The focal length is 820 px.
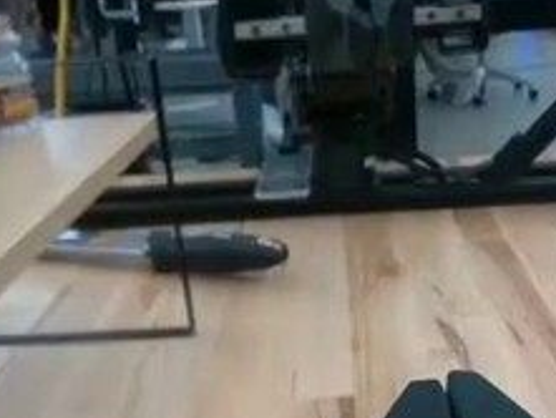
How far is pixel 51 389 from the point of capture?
48.6 cm

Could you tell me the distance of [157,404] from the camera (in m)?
0.458

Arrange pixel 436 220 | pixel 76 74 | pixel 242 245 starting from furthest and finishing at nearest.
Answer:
pixel 76 74, pixel 436 220, pixel 242 245

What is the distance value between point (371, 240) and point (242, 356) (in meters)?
0.212

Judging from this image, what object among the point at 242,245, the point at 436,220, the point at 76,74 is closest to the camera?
the point at 242,245

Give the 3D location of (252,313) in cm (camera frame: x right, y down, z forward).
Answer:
(-1.6, 7.2, 56.0)

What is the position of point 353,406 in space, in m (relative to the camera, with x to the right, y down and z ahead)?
(0.041, 0.108, 0.435)

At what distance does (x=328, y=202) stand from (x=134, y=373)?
1.006 feet

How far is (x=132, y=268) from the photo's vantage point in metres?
0.662

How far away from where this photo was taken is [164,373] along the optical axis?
0.490 metres

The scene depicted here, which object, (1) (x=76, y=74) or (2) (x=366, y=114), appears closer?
(2) (x=366, y=114)

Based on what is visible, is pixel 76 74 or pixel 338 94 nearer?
pixel 338 94

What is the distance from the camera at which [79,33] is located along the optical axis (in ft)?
4.131

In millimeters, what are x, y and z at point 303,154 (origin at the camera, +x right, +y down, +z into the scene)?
(29, -56, 873)

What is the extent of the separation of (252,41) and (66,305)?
0.751 ft

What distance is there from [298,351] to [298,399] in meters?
0.055

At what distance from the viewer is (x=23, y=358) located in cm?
52.5

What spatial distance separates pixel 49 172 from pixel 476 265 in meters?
0.341

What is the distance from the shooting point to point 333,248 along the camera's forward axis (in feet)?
2.183

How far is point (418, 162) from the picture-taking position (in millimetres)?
763

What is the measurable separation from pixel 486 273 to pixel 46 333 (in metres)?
0.312

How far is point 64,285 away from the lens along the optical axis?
0.636 meters
